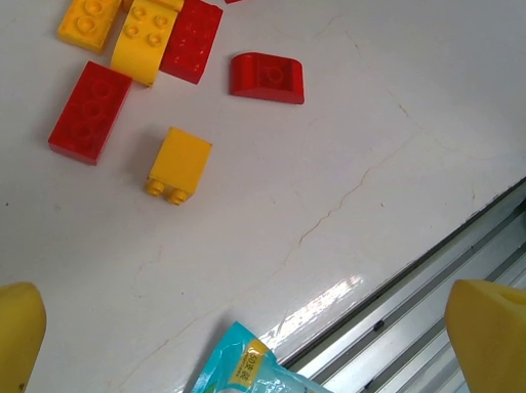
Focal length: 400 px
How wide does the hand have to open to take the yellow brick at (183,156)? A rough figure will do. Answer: 3 centimetres
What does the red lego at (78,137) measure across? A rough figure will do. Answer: 3 centimetres
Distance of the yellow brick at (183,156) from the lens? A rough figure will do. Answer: 27 centimetres
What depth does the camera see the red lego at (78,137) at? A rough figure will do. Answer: 26 centimetres
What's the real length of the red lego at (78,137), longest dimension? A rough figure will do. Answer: 6 centimetres
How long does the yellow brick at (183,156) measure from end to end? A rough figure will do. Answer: 5 centimetres
